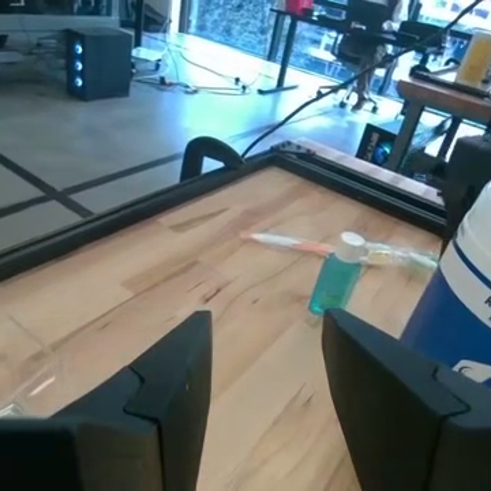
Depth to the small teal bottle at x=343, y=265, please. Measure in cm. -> approx. 40.5 cm
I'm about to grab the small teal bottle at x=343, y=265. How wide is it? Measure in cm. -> approx. 3.3 cm
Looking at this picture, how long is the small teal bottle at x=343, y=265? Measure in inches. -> approx. 3.5 in
